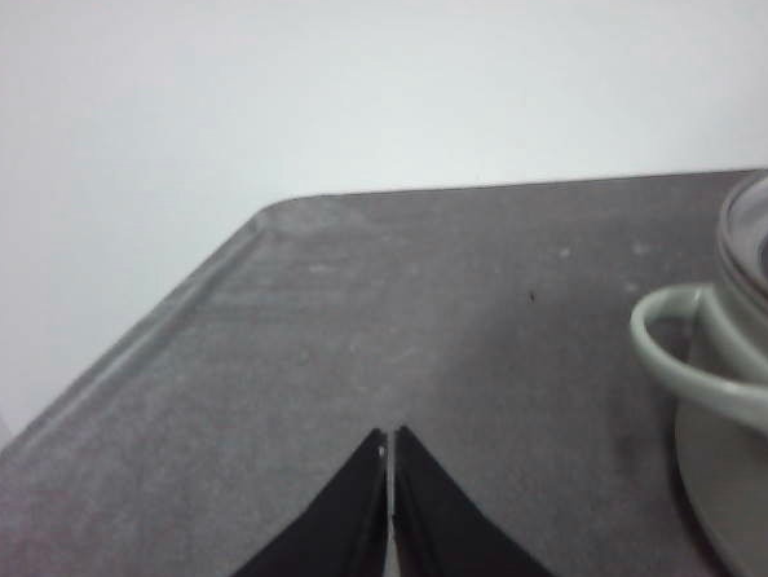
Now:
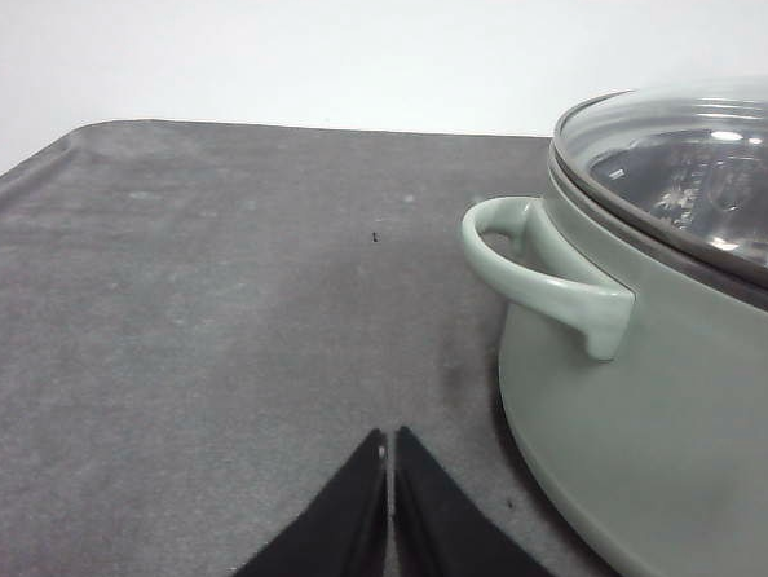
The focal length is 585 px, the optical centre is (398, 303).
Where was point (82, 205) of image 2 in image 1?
[273, 281]
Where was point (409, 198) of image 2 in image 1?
[564, 252]
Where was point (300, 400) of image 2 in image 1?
[474, 468]
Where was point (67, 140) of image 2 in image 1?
[256, 221]
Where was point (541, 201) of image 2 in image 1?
[711, 288]
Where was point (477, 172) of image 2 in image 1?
[635, 218]
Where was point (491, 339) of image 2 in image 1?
[664, 404]
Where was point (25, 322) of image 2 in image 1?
[238, 392]
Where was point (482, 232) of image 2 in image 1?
[651, 324]
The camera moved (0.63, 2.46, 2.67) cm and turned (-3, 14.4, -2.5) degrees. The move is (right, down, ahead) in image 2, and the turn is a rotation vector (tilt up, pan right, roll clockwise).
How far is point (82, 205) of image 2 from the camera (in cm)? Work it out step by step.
Match in image 1: (273, 281)
Lens distortion: small
With the camera's turn undone = (273, 281) rotated by (3, -14.4, 2.5) degrees = (108, 237)
Disparity in y = 237 - 205 = 32 px
Pixels from centre = 237 - 303 = -66 px
Depth = (focal length * move down - pixels from centre * move ahead) / disparity = (585 * 2.46 - (-66) * 2.67) / 32 = (1439.1 - (-176.22)) / 32 = 1615.32 / 32 = 50.5 cm
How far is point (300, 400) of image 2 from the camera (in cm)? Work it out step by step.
Match in image 1: (474, 468)
Lens distortion: small
With the camera's turn undone = (474, 468) rotated by (3, -14.4, 2.5) degrees = (320, 435)
Disparity in y = 435 - 400 = 35 px
Pixels from centre = 435 - 303 = 132 px
Depth = (focal length * move down - pixels from centre * move ahead) / disparity = (585 * 2.46 - 132 * 2.67) / 35 = (1439.1 - 352.44) / 35 = 1086.66 / 35 = 31.0 cm
